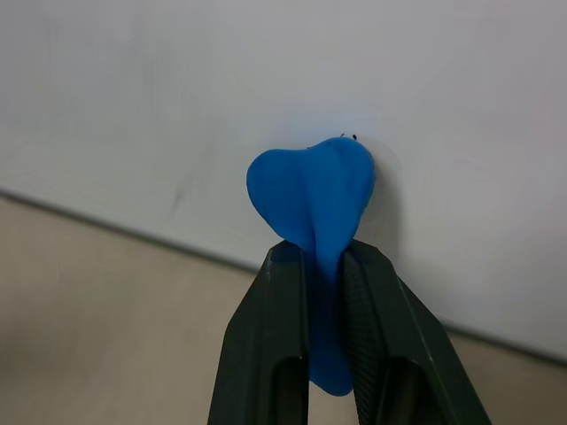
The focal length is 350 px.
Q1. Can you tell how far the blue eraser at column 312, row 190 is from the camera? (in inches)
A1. 3.6 inches.

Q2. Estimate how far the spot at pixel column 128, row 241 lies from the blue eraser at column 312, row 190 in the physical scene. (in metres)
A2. 0.100 metres.

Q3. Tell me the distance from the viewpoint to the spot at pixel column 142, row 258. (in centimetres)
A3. 15.2 centimetres.

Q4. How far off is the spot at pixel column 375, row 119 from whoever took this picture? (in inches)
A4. 3.7 inches.

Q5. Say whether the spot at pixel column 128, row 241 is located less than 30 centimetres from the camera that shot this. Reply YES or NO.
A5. YES.

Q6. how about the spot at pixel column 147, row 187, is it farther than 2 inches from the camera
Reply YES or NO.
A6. YES.

